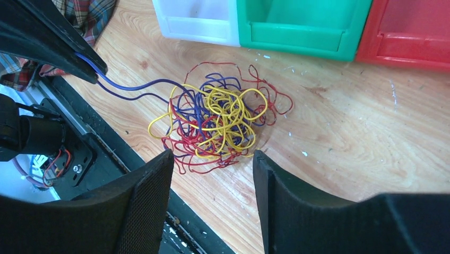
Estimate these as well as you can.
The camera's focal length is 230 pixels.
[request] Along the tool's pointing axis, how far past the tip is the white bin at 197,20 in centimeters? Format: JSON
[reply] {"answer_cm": 19.5}
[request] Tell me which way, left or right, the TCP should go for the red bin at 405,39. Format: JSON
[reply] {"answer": "right"}
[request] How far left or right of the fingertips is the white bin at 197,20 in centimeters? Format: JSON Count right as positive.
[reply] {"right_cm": -2.6}
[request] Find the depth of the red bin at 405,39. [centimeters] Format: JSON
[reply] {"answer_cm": 18.5}
